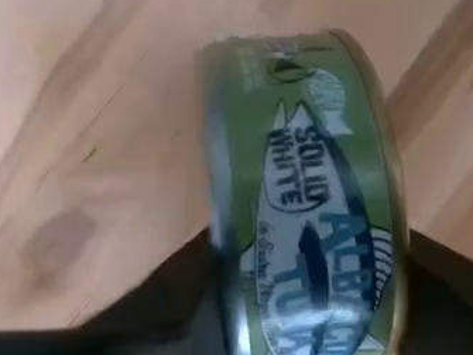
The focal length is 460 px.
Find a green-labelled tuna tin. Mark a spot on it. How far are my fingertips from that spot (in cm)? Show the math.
Where the fingertips would meet: pixel (315, 236), depth ≈ 10.9 cm
Green-labelled tuna tin: pixel (309, 234), depth ≈ 7.9 cm
Ahead = object depth − fingertip depth = 7.9 − 10.9 = -3.0 cm
Right of the fingertips ≈ -0.4 cm
Down from the fingertips ≈ -0.6 cm
Total distance = √(ahead² + right² + down²) = √((-3.0)² + (-0.4)² + (-0.6)²) = 3.1 cm
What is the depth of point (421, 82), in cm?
17.1
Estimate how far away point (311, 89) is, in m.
0.086
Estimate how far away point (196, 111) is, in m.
0.160
